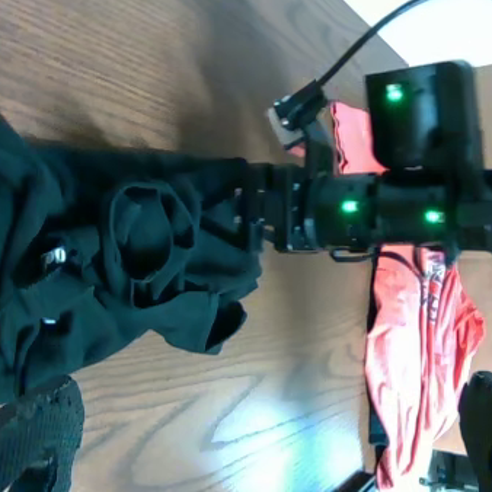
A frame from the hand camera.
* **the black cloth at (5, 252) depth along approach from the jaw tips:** 6.4 in.
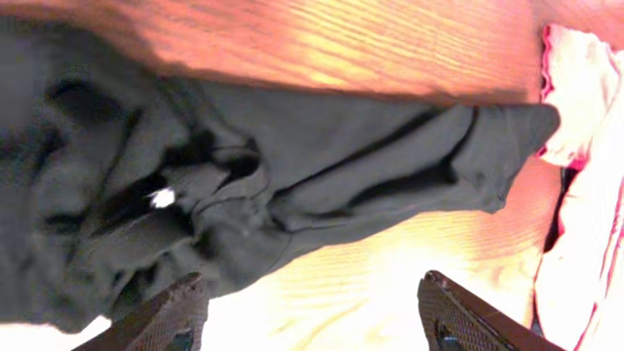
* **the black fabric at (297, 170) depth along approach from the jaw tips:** 5.7 in.
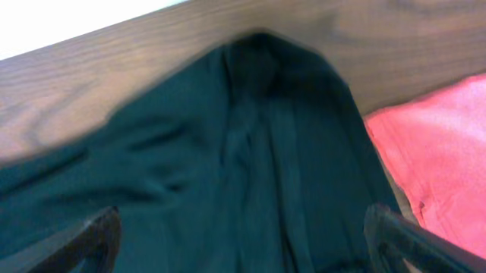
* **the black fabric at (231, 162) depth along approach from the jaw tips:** 5.3 in.
